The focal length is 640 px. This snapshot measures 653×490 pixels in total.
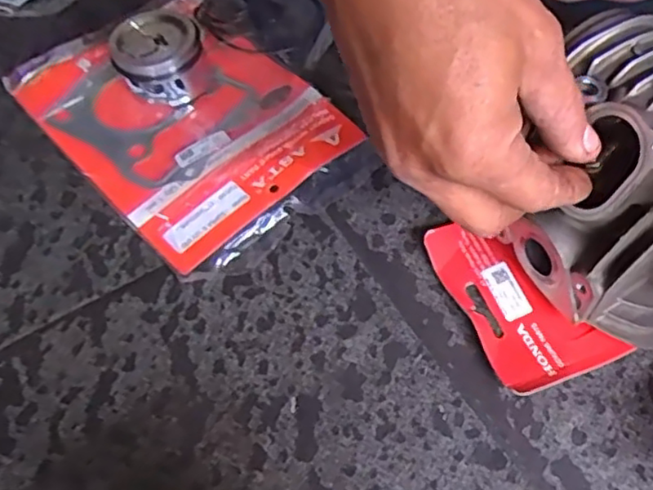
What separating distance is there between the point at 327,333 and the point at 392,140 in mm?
143

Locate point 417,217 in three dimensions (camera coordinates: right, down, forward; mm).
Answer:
(55, -16, 371)

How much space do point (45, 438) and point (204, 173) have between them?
16.1cm

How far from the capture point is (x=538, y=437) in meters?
0.293

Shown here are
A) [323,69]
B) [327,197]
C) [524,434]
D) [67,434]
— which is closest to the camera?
[524,434]

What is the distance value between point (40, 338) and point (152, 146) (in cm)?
12.7

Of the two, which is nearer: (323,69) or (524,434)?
(524,434)

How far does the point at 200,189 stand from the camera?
1.273 feet

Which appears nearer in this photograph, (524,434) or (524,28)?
(524,28)

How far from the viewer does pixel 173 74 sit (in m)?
0.421

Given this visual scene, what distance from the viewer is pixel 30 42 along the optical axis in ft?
1.571

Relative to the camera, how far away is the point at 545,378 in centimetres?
29.9

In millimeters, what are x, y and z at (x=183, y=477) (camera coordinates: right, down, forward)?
(-62, 107, 314)

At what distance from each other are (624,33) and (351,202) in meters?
0.178

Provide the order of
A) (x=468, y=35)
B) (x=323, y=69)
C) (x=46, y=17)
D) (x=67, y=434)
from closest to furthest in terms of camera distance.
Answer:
1. (x=468, y=35)
2. (x=67, y=434)
3. (x=323, y=69)
4. (x=46, y=17)

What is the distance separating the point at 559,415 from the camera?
297 millimetres

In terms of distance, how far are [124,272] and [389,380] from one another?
160mm

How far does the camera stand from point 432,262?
0.349 m

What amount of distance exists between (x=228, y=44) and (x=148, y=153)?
0.099 metres

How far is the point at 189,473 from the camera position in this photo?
0.314 meters

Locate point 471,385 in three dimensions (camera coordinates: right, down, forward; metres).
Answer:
(0.074, 0.071, 0.314)

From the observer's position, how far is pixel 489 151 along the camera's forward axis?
0.680ft

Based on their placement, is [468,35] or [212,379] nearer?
[468,35]
